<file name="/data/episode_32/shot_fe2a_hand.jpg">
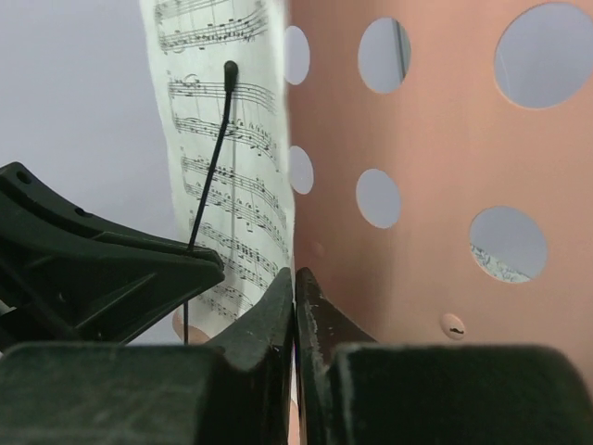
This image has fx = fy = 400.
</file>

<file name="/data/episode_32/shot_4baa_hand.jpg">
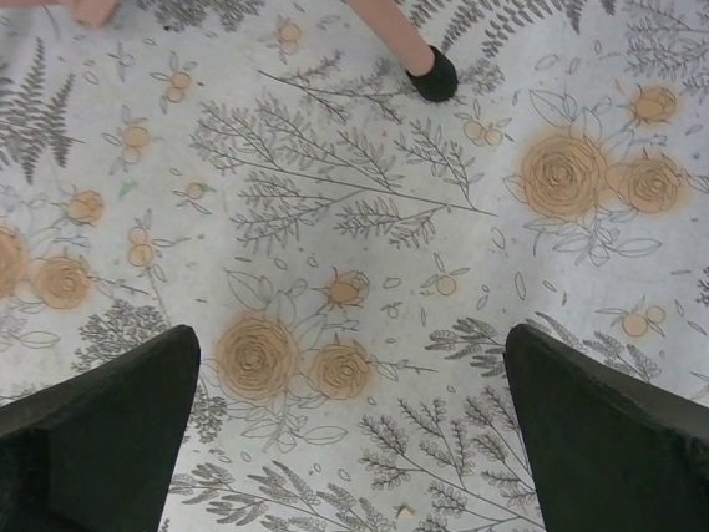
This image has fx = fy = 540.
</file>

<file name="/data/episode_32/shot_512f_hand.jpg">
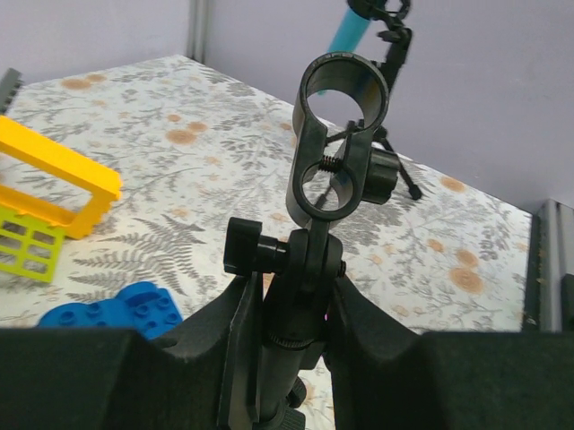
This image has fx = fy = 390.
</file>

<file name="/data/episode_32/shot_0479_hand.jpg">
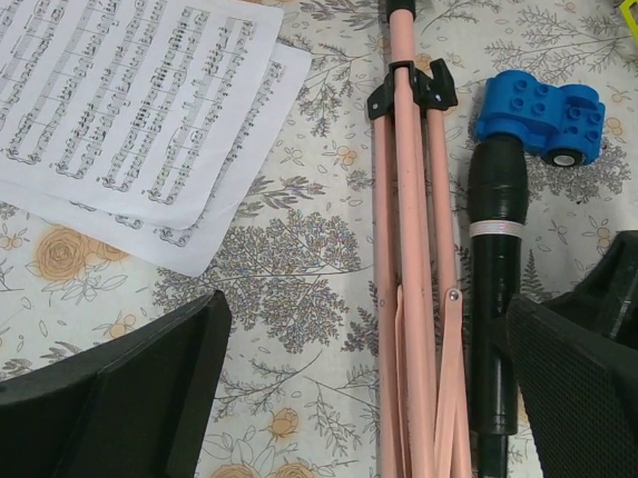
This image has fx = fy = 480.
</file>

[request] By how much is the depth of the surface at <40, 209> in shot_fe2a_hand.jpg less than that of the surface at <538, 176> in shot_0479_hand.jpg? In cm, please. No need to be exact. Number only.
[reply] 16
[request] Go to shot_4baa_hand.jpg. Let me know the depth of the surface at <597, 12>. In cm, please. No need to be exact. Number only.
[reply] 27
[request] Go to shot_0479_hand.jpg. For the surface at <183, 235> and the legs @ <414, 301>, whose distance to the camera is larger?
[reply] surface at <183, 235>
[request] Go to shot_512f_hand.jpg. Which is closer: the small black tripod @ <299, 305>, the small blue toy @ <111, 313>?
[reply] small black tripod
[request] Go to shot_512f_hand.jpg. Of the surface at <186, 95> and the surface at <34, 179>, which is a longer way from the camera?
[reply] surface at <186, 95>
